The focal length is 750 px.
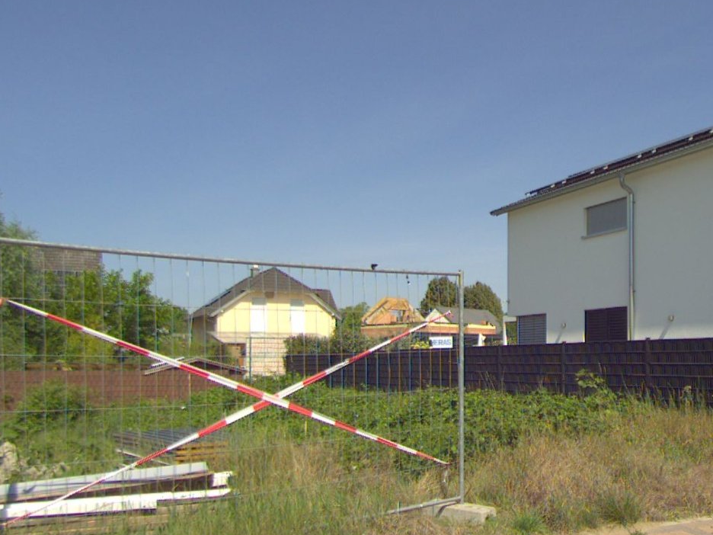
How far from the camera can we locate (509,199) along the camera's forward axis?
822 inches

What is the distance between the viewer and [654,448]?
8.58 meters

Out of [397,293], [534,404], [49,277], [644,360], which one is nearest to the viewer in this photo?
[534,404]

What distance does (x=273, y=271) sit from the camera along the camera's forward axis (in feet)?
181

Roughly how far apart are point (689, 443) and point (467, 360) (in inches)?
404

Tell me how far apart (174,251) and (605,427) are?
585cm

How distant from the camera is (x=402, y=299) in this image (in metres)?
60.2

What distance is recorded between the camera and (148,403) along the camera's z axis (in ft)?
85.5

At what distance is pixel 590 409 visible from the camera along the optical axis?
32.0ft

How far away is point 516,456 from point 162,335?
109 feet

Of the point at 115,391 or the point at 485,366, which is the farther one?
the point at 115,391

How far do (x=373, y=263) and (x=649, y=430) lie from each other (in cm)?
509

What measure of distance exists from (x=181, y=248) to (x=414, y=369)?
17006 millimetres

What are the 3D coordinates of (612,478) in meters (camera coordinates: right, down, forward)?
(2.36, 1.86, 6.54)

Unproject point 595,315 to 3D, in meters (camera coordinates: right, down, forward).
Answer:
(5.87, 1.12, 17.78)

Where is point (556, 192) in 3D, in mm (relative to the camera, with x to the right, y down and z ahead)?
(5253, -1901, 19366)

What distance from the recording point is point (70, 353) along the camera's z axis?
3546 cm

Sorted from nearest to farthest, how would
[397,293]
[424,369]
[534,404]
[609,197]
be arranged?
[534,404], [609,197], [424,369], [397,293]

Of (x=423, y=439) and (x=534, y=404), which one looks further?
(x=423, y=439)

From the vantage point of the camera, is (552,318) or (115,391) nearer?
(552,318)

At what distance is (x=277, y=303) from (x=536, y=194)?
36.5m

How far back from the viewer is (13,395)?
2735 centimetres

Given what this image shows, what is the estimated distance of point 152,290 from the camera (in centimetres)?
3937
